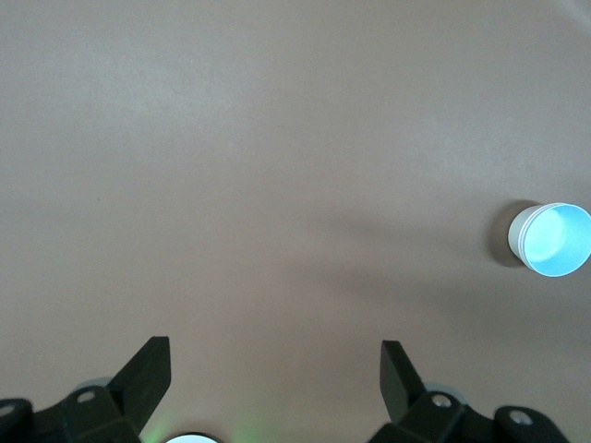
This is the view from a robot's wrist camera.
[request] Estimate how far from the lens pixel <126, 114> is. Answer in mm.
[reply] 538 mm
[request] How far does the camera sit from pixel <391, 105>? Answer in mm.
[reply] 562 mm
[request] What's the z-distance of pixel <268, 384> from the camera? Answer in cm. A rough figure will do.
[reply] 64 cm
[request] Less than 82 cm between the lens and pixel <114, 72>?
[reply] yep
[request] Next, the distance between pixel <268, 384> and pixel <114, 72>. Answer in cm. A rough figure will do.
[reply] 57 cm
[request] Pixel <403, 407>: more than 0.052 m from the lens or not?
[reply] yep
